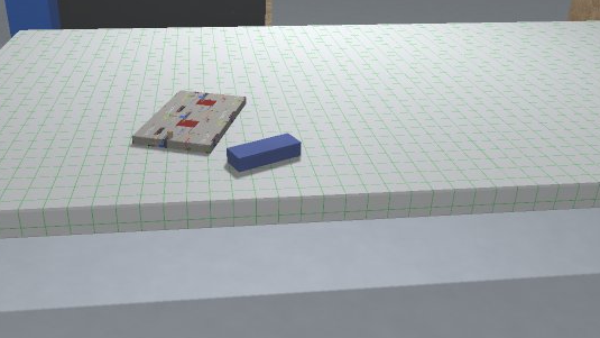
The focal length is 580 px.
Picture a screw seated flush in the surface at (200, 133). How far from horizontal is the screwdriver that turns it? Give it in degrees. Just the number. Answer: 90
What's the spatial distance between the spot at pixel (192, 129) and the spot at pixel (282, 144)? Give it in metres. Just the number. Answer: 0.11
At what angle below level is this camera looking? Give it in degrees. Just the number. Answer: 28
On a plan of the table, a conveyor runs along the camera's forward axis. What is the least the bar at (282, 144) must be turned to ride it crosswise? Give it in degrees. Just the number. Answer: 34
